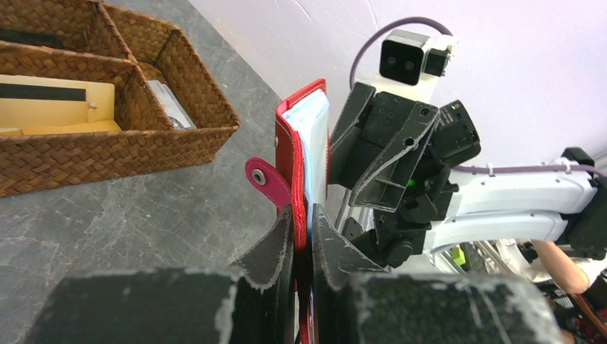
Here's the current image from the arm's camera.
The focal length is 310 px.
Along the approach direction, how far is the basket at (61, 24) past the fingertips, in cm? 27.3 centimetres.
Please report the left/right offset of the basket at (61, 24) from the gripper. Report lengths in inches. About 10.9 inches to the left, I think.
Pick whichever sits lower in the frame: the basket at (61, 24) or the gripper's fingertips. The gripper's fingertips are lower in the frame.
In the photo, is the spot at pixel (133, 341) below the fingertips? Yes.
